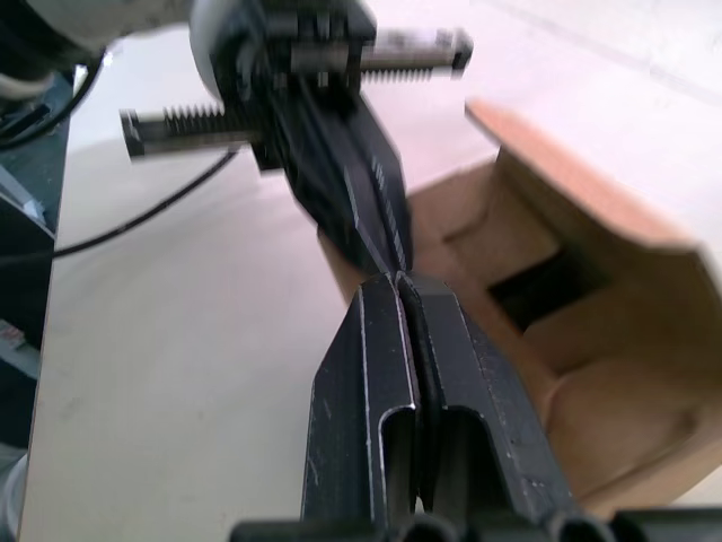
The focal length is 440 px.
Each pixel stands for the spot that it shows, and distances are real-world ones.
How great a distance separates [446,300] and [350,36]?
8.9cm

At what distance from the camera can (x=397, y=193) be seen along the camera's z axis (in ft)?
0.384

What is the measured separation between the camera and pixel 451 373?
0.063 metres

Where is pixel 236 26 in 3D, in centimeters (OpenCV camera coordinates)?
(-3.7, -7.2, 13.2)

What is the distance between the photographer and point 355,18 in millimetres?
127

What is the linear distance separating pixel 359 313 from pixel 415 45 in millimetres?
111

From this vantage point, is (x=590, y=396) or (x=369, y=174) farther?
(x=369, y=174)

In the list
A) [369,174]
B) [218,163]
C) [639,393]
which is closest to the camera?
[639,393]

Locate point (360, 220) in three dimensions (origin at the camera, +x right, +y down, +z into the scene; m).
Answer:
(0.000, -0.011, 0.109)

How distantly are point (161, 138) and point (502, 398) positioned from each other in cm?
13.0

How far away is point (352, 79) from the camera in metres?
0.140

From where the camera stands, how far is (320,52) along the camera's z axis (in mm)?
129

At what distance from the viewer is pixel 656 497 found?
3.47 inches

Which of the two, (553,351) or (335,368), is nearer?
(335,368)

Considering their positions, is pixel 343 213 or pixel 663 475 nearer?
pixel 663 475

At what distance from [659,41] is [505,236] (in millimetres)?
261

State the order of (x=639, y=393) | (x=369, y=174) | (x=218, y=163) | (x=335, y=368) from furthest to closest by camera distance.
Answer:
(x=218, y=163), (x=369, y=174), (x=639, y=393), (x=335, y=368)

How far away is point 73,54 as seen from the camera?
0.666 feet

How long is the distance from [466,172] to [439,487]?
4.06 inches

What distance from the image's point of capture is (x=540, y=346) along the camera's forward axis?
0.104m

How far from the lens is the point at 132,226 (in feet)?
0.881

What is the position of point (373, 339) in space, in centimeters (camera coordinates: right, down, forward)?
(0.2, 1.1, 6.8)

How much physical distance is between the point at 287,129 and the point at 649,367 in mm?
109
